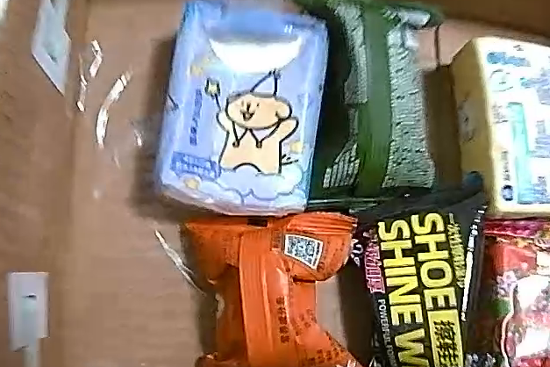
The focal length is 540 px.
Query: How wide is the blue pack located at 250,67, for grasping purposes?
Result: 2.6 inches.
